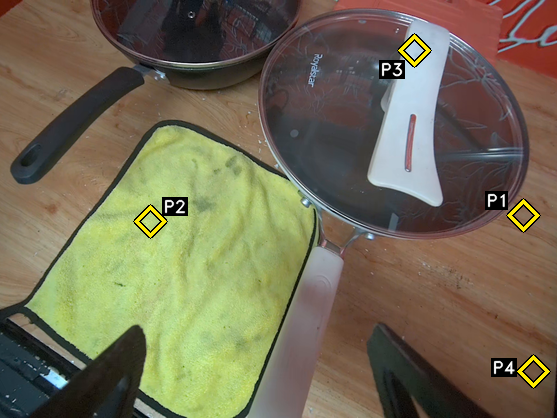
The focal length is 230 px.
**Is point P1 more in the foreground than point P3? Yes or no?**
No.

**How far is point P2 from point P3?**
34.3 centimeters.

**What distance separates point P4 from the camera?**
29.4 centimeters.

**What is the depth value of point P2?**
30.0 centimeters.

